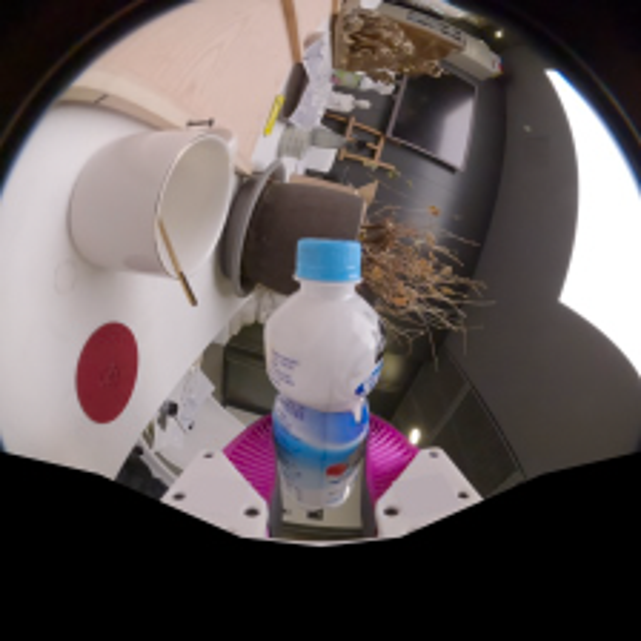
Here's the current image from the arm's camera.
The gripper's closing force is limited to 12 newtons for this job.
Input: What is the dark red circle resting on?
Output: The dark red circle is on the white tabletop.
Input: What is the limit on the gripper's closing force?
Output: 12 newtons
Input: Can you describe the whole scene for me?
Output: A gripper with magenta fingers is at a plastic bottle with a blue cap and a white and blue body. To the left is a white surface with a white container and a dark red circle on it. Behind are a dark pot, dry brown twigs, a dark wall with a black screen, and some cluttered items.
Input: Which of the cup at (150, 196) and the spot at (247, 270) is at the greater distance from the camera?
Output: The spot at (247, 270).
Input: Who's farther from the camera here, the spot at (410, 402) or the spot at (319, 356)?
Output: The spot at (410, 402).
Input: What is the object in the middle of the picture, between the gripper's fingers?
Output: A plastic bottle with a blue cap
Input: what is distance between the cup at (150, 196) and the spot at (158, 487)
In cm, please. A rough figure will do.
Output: About 77 cm.
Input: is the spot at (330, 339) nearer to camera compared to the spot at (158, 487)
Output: Yes.
